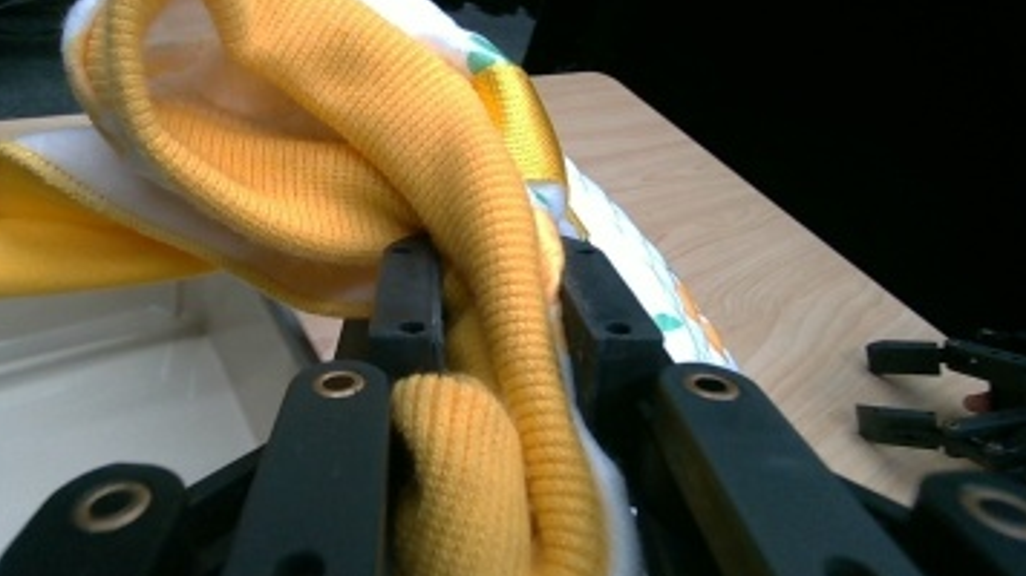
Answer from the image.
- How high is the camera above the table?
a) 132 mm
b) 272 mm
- b) 272 mm
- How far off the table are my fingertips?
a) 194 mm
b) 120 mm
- a) 194 mm
